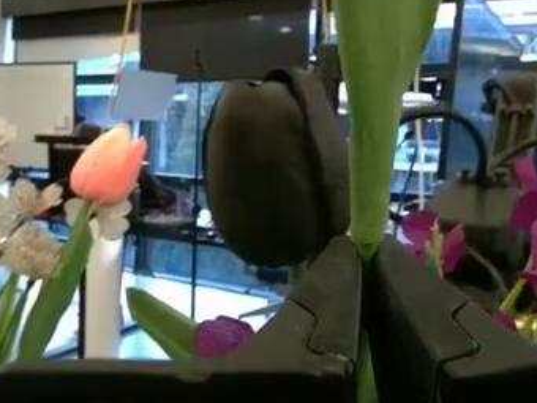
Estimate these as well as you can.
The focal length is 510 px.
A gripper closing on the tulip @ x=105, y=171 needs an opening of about 3 cm.
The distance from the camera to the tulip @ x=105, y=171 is 27 cm.
